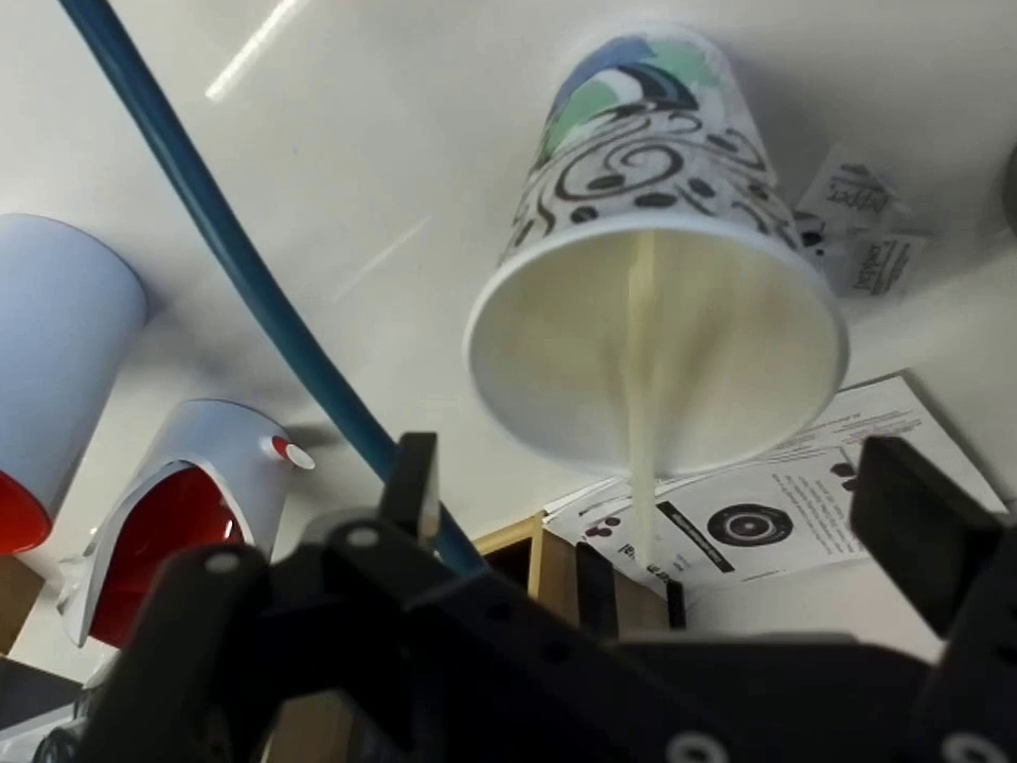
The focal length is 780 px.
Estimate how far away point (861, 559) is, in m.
0.44
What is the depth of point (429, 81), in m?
0.26
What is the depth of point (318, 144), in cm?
27.9
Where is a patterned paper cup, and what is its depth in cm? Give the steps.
Position in the image: (650, 165)
Endpoints: (465, 344), (784, 202)
Span in pixels = √((784 - 465)² + (344 - 202)²) = 349 px
True span ≈ 7.8 cm
Distance = focal length · true span / span in pixels = 780 · 7.8 / 349 = 17.4 cm
